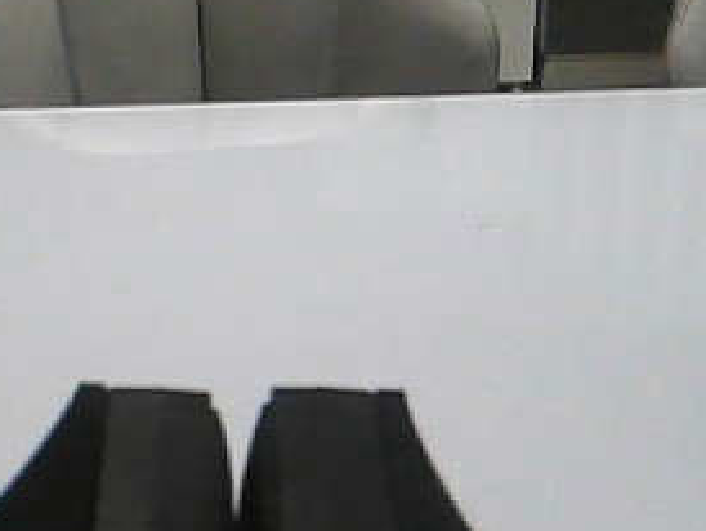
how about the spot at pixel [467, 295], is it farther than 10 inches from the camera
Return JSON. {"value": true}
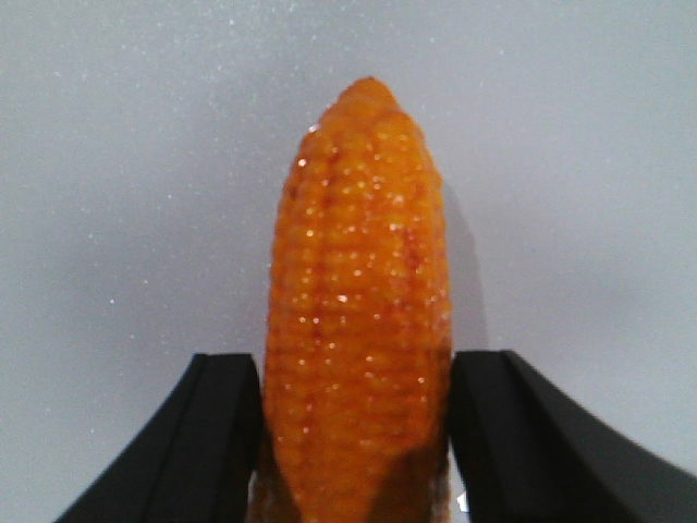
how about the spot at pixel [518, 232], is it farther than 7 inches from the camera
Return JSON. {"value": false}
